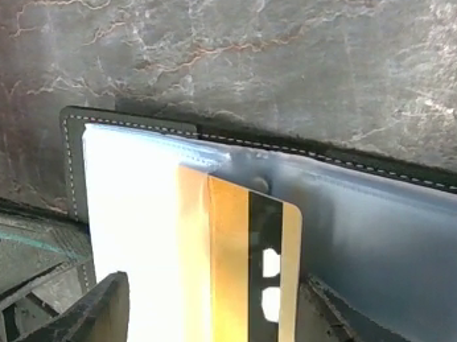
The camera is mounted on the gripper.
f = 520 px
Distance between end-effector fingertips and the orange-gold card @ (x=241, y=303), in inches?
It measures 0.6 in.

